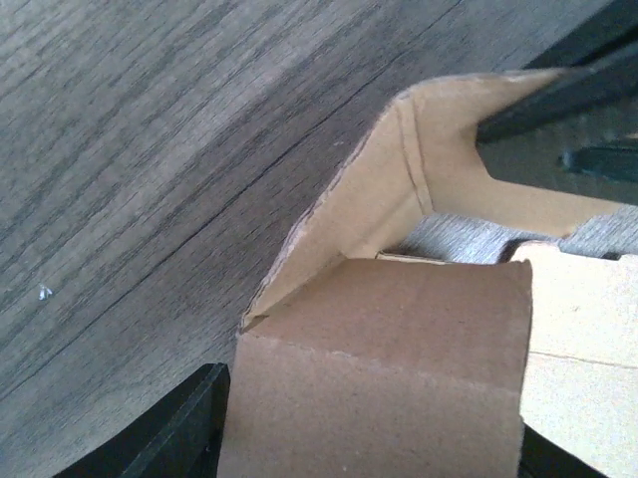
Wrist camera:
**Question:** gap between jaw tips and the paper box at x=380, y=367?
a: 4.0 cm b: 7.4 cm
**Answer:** a

